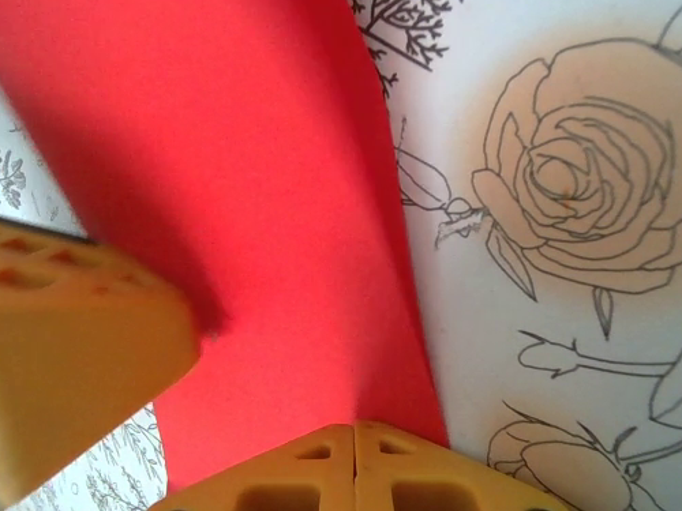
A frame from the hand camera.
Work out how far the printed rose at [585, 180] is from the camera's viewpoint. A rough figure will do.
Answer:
2 in
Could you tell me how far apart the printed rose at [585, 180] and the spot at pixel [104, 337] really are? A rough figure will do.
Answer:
3 in
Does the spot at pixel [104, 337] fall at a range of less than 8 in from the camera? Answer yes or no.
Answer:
yes
